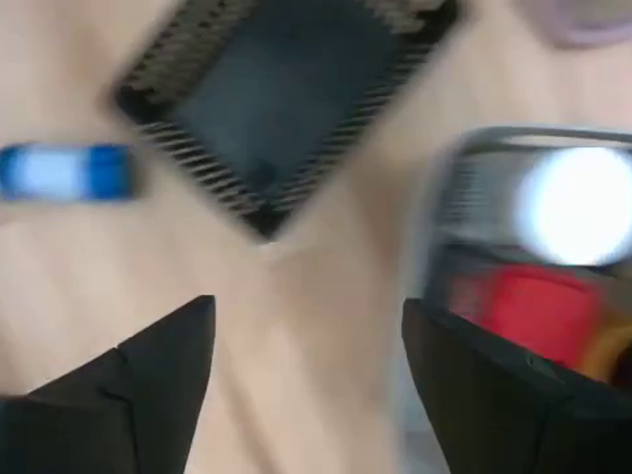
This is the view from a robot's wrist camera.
Q: Give me the range from the camera to the spot at [439, 86].
A: 267 mm.
Q: Give the depth of the spot at [494, 55] relative to the camera.
A: 268 mm.
Q: I'm wondering how far the spot at [489, 233] is from the spot at [494, 55].
A: 134 mm.
Q: Can you tell if the spot at [208, 352] is closer to the camera than the spot at [341, 132]? Yes or no?
A: Yes.
Q: Is distance camera to the spot at [489, 233] smaller than 300 mm? Yes or no?
A: Yes.
